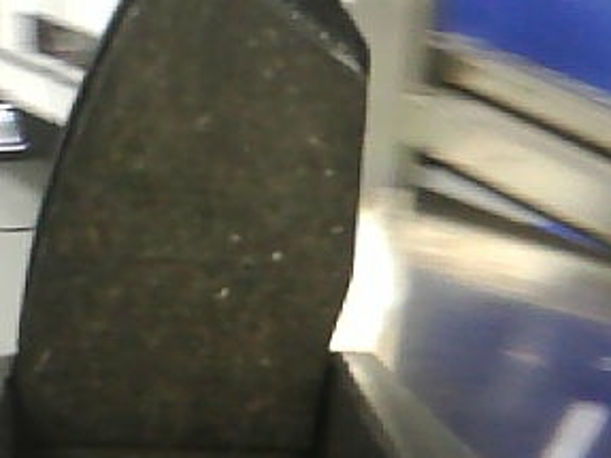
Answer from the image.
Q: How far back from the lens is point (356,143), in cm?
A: 11.7 cm
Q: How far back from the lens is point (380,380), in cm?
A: 11.5 cm
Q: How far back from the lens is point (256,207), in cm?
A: 11.5 cm
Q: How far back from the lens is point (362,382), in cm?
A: 11.0 cm
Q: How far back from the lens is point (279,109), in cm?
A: 11.3 cm
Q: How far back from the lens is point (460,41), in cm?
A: 84.8 cm
